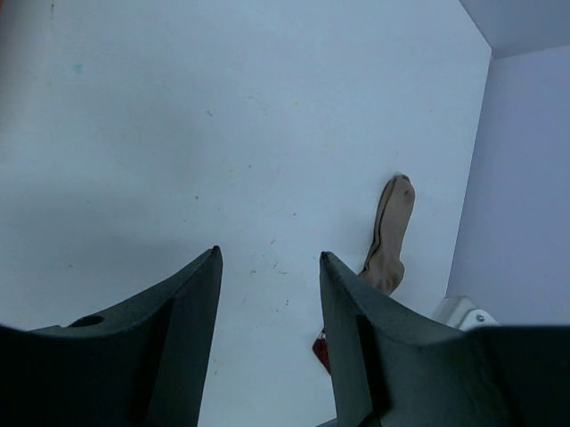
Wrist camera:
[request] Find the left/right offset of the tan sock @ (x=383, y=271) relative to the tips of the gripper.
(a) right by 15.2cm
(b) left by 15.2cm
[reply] a
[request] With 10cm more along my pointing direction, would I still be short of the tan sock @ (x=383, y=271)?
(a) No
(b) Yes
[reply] b
